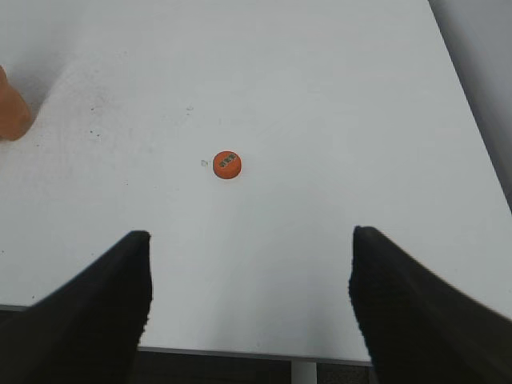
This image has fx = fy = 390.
Side of the bottle with respect to the end effector: left or right?
a: right
b: left
Answer: b
The bottle: still ahead of the fingertips after they advance 600 millimeters in the direction they face?
a: Yes
b: No
Answer: b
